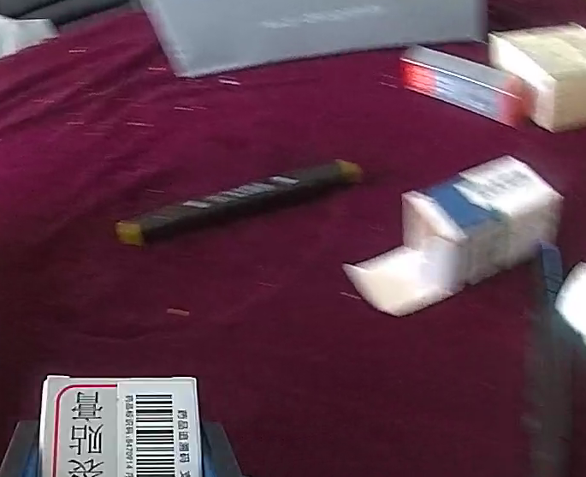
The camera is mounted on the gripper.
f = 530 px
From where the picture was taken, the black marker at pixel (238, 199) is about 31.7 cm away.
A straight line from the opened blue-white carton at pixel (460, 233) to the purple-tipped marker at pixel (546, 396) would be 8.3 cm long.
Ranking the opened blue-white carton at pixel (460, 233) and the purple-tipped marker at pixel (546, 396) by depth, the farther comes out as the opened blue-white carton.
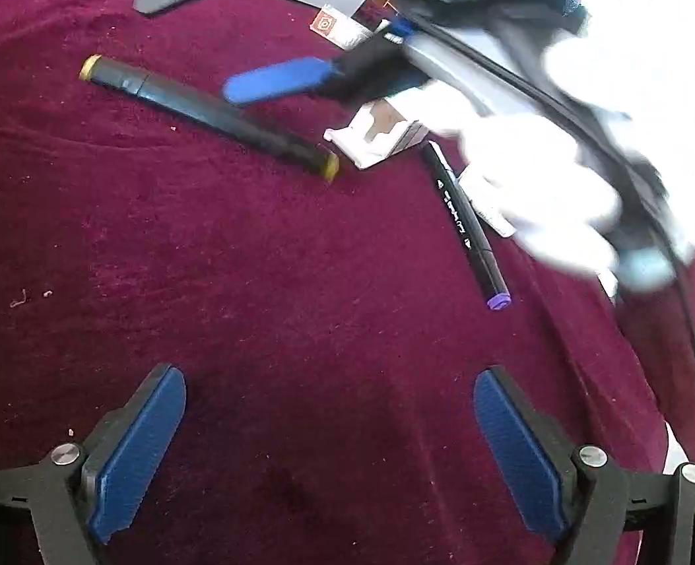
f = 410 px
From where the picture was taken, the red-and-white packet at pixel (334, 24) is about 34.6 cm away.
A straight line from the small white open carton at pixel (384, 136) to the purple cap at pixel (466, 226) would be 8.0 cm long.
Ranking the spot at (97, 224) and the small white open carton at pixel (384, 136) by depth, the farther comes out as the small white open carton at pixel (384, 136).
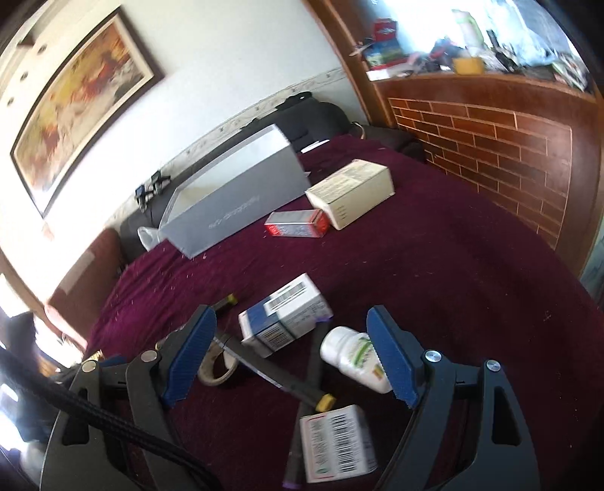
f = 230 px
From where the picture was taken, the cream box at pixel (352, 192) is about 27.5 cm away.
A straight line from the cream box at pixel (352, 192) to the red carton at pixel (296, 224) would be 8.5 cm long.
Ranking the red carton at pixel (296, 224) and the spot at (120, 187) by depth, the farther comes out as the spot at (120, 187).
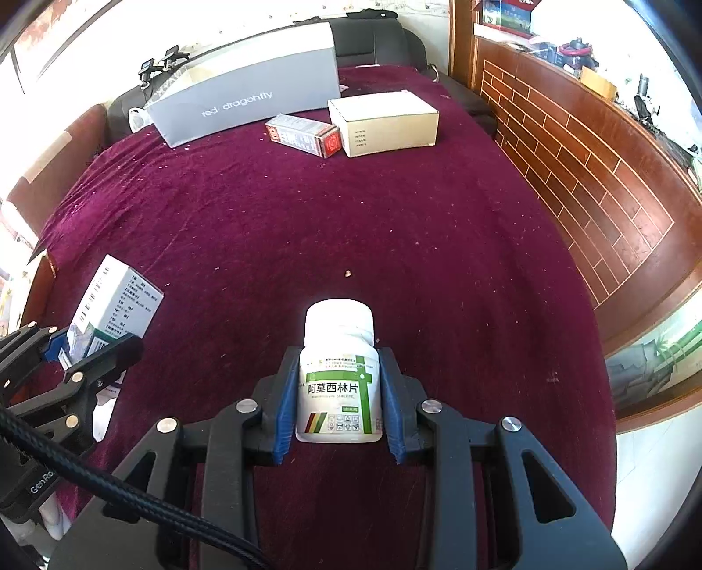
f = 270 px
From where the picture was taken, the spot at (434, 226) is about 19.3 cm away.
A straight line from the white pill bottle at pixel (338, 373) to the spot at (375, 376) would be 1.5 cm long.
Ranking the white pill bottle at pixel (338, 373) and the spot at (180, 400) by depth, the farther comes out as the spot at (180, 400).
